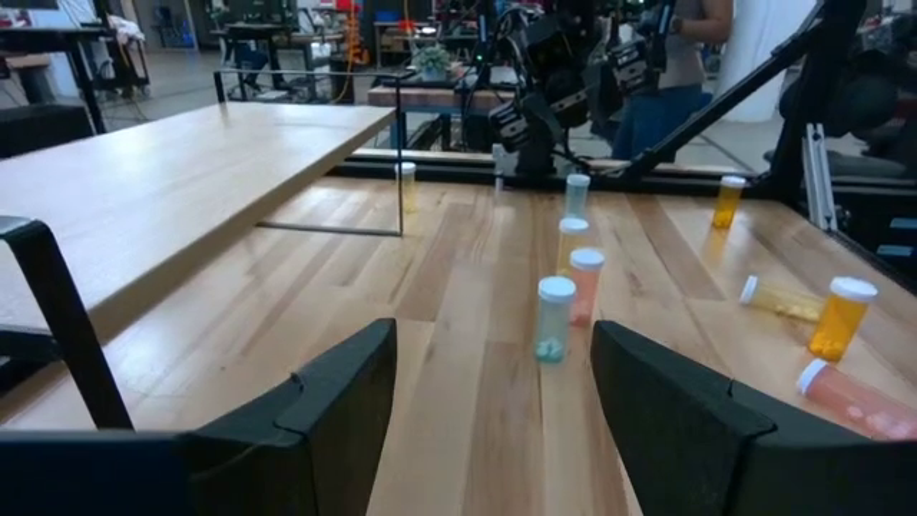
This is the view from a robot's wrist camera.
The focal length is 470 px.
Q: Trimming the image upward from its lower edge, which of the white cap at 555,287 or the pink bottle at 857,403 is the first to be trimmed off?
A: the pink bottle
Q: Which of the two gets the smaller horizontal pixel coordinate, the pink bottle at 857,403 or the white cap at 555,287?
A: the white cap
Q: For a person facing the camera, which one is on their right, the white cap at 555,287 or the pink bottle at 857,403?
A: the white cap
